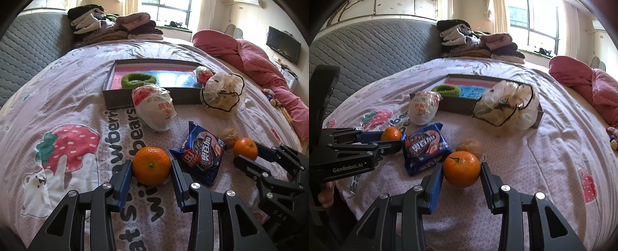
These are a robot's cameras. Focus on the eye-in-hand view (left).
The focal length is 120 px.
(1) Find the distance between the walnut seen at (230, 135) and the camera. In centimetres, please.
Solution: Its depth is about 14.6 centimetres.
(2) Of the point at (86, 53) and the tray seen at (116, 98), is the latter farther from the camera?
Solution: No.
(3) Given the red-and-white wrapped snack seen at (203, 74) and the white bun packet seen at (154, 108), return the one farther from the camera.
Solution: The red-and-white wrapped snack, I'd say.
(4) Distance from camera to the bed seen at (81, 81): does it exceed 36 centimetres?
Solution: No.
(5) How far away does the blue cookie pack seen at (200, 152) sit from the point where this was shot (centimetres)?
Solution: Its depth is about 12.7 centimetres.
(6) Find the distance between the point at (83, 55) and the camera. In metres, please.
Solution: I'd estimate 0.458 metres.
